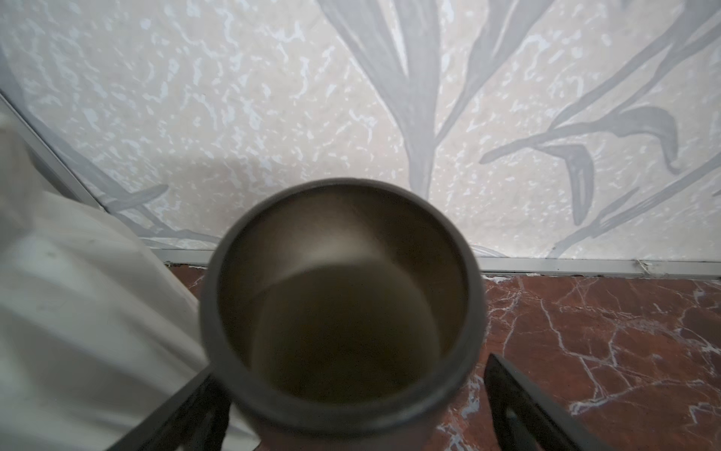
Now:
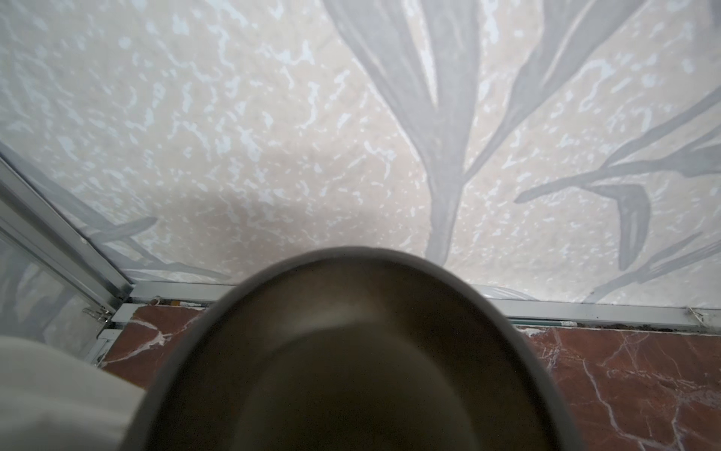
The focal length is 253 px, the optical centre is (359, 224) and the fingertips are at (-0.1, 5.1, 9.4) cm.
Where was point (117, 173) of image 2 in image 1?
[134, 142]
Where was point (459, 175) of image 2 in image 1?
[430, 139]
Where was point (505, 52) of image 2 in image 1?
[460, 29]
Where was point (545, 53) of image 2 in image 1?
[492, 30]
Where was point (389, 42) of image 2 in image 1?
[365, 21]
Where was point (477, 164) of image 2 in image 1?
[445, 128]
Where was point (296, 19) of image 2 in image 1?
[289, 3]
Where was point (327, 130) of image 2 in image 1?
[317, 100]
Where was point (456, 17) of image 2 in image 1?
[419, 1]
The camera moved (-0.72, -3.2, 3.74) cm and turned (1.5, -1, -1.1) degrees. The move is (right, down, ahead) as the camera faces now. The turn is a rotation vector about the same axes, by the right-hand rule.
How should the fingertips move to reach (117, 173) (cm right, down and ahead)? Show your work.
Match in image 1: (134, 142)
Lens distortion: small
Without the rotation = (134, 142) rotated by (-1.5, 1, 1.1) degrees = (145, 146)
Shift in x = 145 − 117 = 28 px
Pixels from centre = 145 − 359 = -214 px
Depth = (focal length × move right − pixels from centre × move ahead) ÷ shift = (253 × (-0.72) − (-214) × 3.74) ÷ 28 = (-182.16 − (-800.36)) ÷ 28 = 618.2 ÷ 28 = 22.1 cm
Right of the camera ≈ -21.2 cm
Down from the camera ≈ -4.2 cm
Offset = (right, down, depth) − fingertips = (-21.2, -4.2, 22.1) − (-0.1, 5.1, 9.4) = (-21.1, -9.3, 12.7) cm
Between the fingers? no
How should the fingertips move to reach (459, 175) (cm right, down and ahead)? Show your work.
Match in image 1: (430, 139)
Lens distortion: small, but non-square pixels can throw off triangulation
Estimated depth ≈ 21.1 cm
Right of the camera ≈ 8.3 cm
Down from the camera ≈ -3.8 cm
Offset = (right, down, depth) − fingertips = (8.3, -3.8, 21.1) − (-0.1, 5.1, 9.4) = (8.4, -8.9, 11.7) cm
Between the fingers? no
